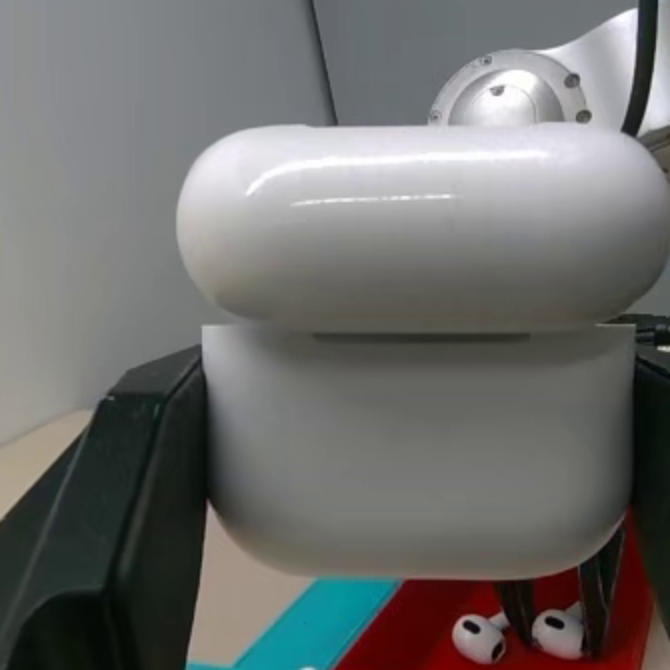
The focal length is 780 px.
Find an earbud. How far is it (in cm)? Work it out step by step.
Position in the image: (479, 637)
Endpoints: (453, 640), (505, 640)
Apparent size = 505 − 453 = 52 px
True size ≈ 1.8 cm
Distance = focal length × true size / apparent size = 780 × 1.8 / 52 = 27.0 cm
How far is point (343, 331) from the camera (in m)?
0.083
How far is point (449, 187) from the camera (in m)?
0.074
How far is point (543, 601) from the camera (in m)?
0.295
